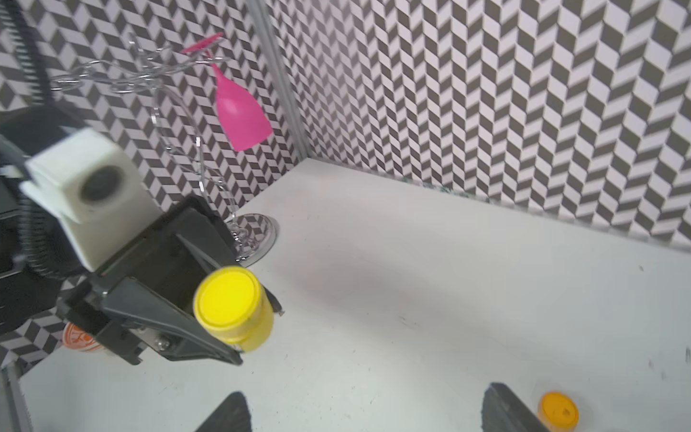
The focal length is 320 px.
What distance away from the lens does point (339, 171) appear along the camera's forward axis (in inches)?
32.55

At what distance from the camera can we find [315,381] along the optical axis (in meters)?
0.420

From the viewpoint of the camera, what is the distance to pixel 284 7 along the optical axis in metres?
0.684

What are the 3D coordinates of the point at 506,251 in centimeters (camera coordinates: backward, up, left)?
(-52.6, -5.5, -26.4)

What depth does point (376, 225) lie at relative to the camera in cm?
63.8

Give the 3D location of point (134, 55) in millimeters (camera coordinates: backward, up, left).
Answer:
(-601, 281, 395)

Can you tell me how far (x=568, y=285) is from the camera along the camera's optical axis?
0.459 metres

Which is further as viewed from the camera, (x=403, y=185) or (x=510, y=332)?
(x=403, y=185)

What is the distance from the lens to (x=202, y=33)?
0.675 m

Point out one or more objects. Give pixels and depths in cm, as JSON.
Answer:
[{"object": "small orange jar", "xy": [558, 413], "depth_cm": 31.9}]

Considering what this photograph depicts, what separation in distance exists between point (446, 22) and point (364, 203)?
1.135ft

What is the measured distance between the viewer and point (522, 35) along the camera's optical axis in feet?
1.423

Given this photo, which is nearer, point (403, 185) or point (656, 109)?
point (656, 109)

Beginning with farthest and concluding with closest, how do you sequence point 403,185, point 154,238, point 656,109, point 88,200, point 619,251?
point 403,185, point 619,251, point 656,109, point 154,238, point 88,200

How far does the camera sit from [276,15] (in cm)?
71.2

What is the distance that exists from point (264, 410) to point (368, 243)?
0.306m

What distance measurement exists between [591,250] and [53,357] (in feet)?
2.962

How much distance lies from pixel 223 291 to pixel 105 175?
0.078 metres
